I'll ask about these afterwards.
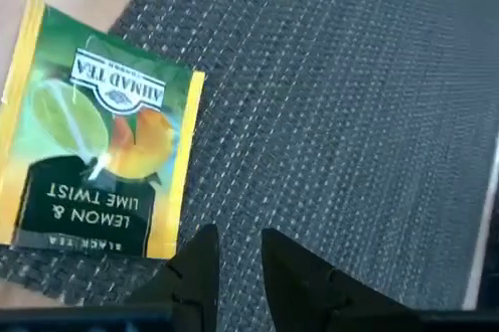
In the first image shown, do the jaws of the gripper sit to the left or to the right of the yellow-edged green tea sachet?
right
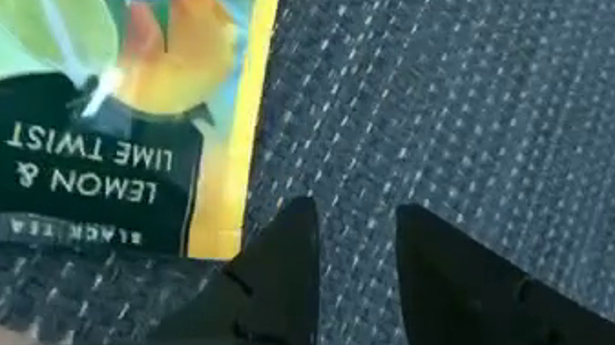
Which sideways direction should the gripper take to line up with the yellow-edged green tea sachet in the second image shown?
left
